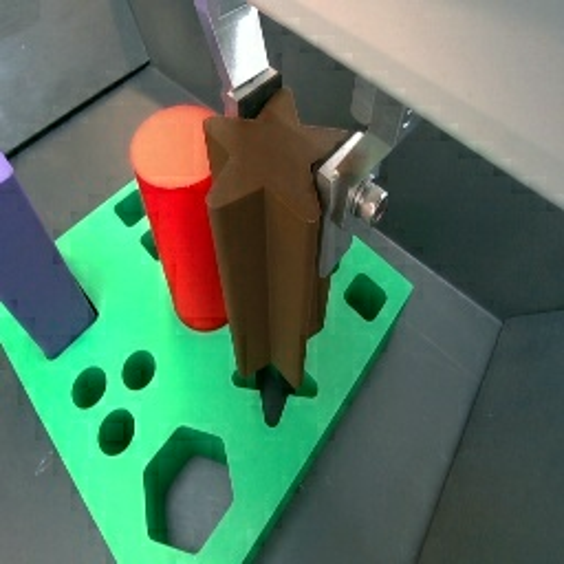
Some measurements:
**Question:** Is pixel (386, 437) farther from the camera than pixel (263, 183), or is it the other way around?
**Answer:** Pixel (386, 437)

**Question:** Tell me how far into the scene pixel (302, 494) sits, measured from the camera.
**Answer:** 0.242 metres

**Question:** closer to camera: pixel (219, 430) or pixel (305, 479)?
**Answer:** Pixel (219, 430)

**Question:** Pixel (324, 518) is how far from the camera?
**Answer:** 0.236 metres

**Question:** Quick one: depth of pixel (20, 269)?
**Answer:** 0.187 metres

